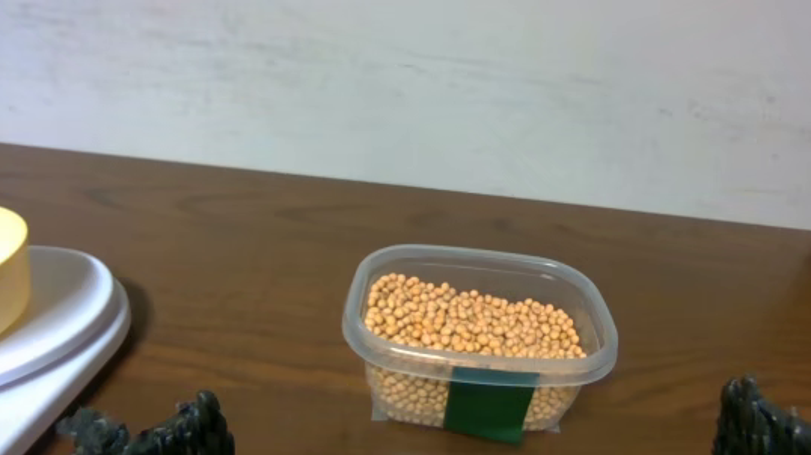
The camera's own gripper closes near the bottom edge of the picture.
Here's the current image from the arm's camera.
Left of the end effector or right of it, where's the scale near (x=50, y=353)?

left

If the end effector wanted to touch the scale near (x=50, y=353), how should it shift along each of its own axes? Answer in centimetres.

22.9 cm left, 8.3 cm down, 15.1 cm forward

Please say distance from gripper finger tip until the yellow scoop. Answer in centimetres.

32.0 cm

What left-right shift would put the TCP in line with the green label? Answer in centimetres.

1.3 cm right

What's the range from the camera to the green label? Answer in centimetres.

27.8 cm

